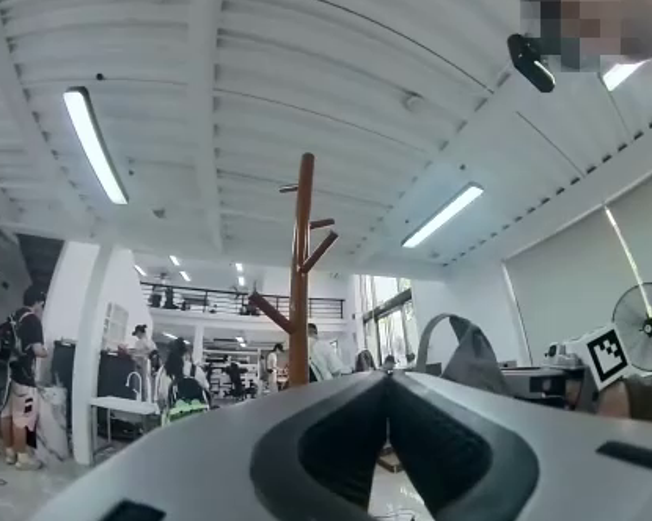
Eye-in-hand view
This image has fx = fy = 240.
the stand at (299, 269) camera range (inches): 17.4
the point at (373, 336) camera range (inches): 202.7
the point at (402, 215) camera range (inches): 102.0
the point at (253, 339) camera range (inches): 216.5
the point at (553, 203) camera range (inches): 84.4
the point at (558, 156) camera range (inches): 61.5
